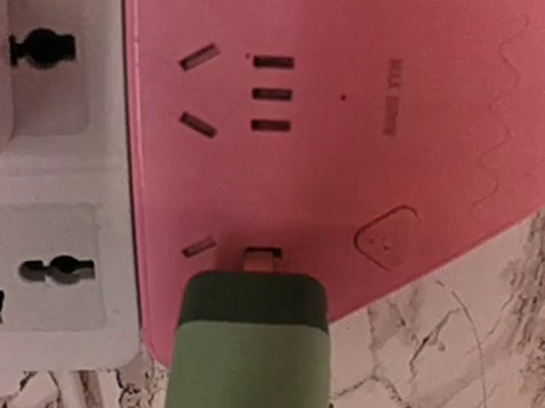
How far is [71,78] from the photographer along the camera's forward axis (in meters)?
0.101

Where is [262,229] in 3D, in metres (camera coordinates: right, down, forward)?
(-0.002, 0.005, 0.116)

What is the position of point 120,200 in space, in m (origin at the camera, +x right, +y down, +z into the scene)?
(-0.032, -0.001, 0.113)

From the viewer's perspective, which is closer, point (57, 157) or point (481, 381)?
point (57, 157)

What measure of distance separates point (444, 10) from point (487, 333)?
0.485ft

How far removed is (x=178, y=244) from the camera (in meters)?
0.116

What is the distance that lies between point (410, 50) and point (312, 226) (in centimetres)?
4.1

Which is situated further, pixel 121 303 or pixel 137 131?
pixel 121 303

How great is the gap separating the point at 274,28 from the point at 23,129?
0.054 m

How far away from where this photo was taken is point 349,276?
0.121m

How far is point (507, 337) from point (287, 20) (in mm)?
170

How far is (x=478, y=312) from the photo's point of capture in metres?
0.198

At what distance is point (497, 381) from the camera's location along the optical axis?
222mm

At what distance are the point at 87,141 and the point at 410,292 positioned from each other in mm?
122

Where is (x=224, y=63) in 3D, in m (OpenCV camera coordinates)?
(-0.009, -0.026, 0.099)

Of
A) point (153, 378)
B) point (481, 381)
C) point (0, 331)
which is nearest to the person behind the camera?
point (0, 331)

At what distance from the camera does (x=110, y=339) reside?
12.9cm

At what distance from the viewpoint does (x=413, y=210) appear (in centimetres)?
11.5

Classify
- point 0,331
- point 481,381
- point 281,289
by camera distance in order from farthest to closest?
point 481,381
point 0,331
point 281,289

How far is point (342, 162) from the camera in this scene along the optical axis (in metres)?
0.109

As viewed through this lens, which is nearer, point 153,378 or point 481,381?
point 153,378

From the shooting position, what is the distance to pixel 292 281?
3.84 inches

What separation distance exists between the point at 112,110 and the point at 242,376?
5.7 centimetres
